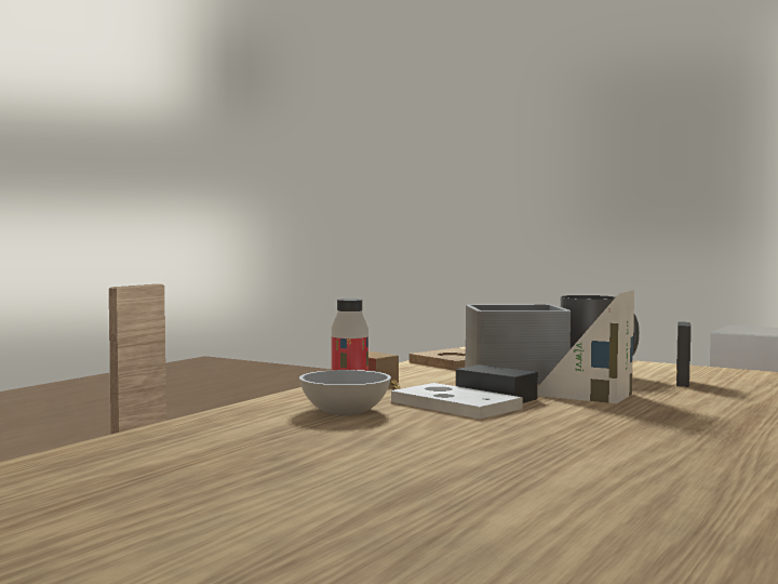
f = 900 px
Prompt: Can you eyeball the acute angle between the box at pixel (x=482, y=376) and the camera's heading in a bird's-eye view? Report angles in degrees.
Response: 49

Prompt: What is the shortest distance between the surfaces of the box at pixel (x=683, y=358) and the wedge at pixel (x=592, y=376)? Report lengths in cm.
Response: 8.6

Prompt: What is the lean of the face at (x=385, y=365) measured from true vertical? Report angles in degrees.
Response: 0

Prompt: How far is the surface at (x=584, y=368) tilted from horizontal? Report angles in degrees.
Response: 90

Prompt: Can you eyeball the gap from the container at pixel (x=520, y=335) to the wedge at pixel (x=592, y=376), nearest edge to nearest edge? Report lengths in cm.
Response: 1.4

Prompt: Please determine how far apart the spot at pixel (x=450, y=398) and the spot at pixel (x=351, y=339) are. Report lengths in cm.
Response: 15.5

